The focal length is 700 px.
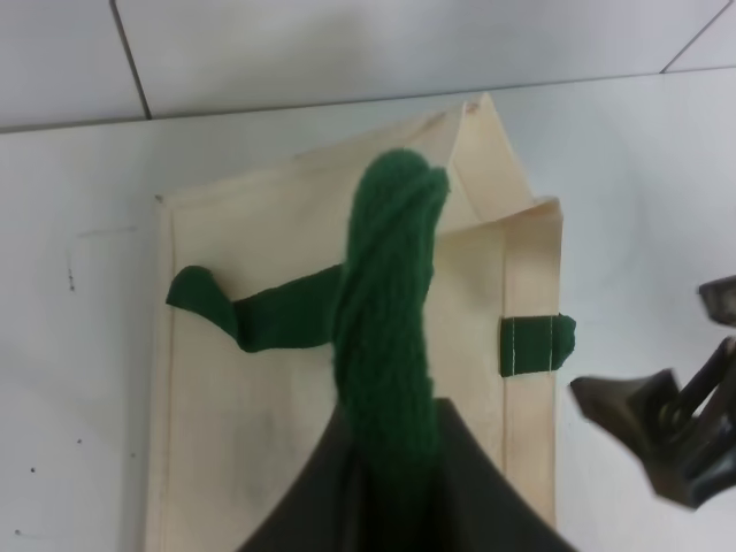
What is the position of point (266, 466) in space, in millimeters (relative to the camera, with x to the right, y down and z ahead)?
(-66, 127, 460)

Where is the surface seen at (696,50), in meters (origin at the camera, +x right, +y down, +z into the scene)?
(0.253, -0.170, 0.542)

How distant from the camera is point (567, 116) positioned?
0.55 m

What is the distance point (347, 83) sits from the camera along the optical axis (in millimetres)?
517

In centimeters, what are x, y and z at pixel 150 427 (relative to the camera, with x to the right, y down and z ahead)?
(-14.4, 10.3, 46.7)

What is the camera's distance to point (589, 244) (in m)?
0.53

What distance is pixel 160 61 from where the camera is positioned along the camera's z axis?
1.510ft

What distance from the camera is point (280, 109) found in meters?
0.53

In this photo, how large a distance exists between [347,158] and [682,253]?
0.26 m

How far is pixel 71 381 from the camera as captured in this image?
1.539 ft

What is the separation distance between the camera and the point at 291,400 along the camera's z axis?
469 mm

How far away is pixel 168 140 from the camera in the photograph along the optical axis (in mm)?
517

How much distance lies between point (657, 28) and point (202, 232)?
355 mm

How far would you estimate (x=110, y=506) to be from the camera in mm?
453

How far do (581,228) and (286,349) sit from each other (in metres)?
0.24

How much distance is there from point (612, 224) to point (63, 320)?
1.315ft

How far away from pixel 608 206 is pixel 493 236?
10.3 centimetres

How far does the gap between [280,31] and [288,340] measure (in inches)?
7.81
